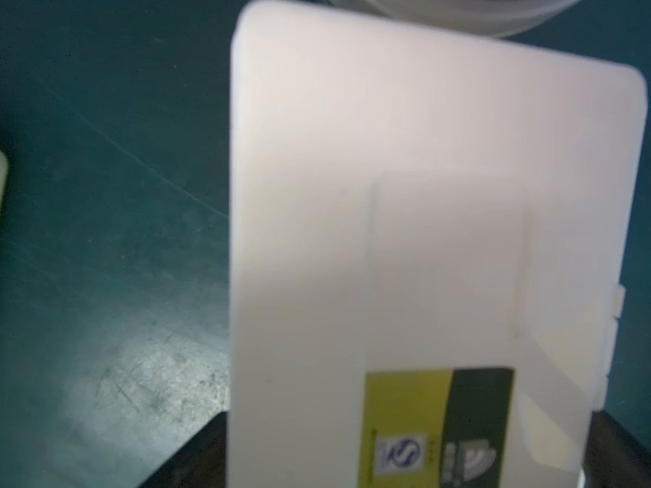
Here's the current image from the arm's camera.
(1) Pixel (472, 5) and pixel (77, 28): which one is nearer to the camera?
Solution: Pixel (472, 5).
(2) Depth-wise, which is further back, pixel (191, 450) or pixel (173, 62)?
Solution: Pixel (173, 62).
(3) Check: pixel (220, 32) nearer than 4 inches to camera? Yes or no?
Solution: No.
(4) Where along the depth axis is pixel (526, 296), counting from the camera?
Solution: 2.6 inches.
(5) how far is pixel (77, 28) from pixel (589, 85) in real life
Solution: 6.8 inches.
